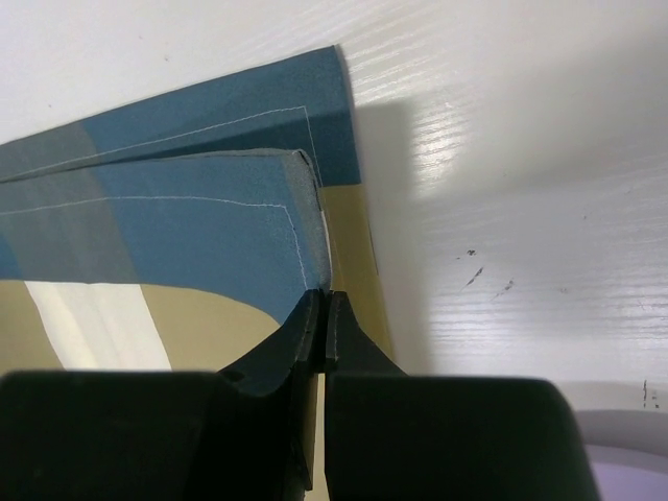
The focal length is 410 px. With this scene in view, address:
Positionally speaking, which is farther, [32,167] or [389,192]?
[32,167]

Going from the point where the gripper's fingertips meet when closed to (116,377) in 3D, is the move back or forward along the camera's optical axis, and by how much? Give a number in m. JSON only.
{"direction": "back", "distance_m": 0.116}

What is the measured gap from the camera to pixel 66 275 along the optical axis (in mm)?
299

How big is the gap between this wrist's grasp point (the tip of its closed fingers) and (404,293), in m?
0.062

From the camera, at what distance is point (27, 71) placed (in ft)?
0.799

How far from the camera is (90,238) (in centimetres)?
27.1

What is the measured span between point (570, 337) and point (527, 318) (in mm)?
19

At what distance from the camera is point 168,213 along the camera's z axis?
232 mm

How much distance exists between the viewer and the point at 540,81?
0.148m

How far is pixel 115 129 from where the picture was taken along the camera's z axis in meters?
0.232

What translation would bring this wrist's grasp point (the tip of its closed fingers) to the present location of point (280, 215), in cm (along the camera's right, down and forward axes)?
(-2.4, -3.4, 4.7)

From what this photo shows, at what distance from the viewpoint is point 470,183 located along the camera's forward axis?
6.69 inches

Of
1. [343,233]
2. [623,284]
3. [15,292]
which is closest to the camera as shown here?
[623,284]

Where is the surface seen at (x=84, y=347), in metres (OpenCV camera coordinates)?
(-0.210, 0.080, 0.328)

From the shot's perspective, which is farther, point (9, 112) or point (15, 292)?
point (15, 292)

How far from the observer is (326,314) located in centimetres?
12.2

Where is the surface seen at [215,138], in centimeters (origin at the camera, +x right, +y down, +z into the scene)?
(-6.5, -5.5, 20.7)

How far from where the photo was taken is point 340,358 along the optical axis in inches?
3.34

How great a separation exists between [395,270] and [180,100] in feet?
0.457

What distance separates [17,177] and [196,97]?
17.3 cm

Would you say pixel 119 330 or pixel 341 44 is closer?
pixel 341 44

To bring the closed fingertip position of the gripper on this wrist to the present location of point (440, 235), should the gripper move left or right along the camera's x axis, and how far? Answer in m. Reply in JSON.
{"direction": "right", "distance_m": 0.049}

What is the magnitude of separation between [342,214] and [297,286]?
46 millimetres

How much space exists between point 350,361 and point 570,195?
0.400 ft

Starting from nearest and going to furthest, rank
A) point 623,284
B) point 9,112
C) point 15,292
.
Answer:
point 623,284 < point 9,112 < point 15,292

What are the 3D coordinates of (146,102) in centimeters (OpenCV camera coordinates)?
(-10.6, -7.8, 21.8)

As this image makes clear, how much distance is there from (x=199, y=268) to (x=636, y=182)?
0.216 meters
